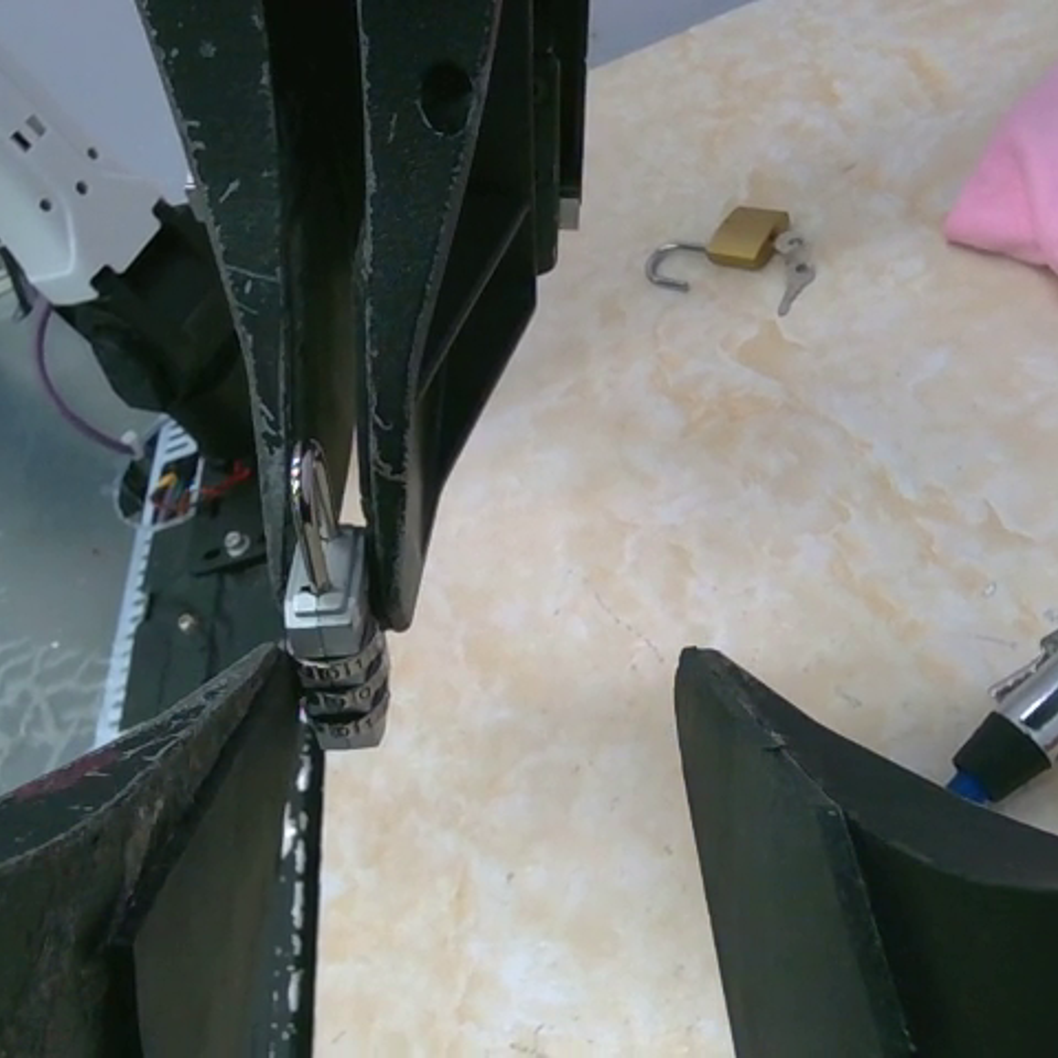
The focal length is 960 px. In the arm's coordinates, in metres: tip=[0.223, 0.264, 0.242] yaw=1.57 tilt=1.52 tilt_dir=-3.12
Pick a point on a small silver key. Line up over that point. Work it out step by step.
Small silver key: pixel (796, 254)
Spot straight below the gripper: (733, 982)
Offset right in the picture ≈ 0.081 m
Offset up in the picture ≈ 0.348 m
Picture right, in the arm's axes = (cos(yaw), sin(yaw)) = (cos(1.57), sin(1.57)) = (0.001, 1.000)
Picture up, in the arm's axes = (-sin(yaw), cos(yaw)) = (-1.000, 0.001)
Move = offset right · picture right + offset up · picture up = 0.081 · (0.001, 1.000) + 0.348 · (-1.000, 0.001) = (-0.348, 0.081) m
Target = tip + move = (0.223, 0.264) + (-0.348, 0.081) = (-0.125, 0.345) m
Distance to move = √((-0.348)² + 0.081²) = 0.357 m
Lined up before the move (within 0.02 m)? 0.357 ≥ 0.02, so no
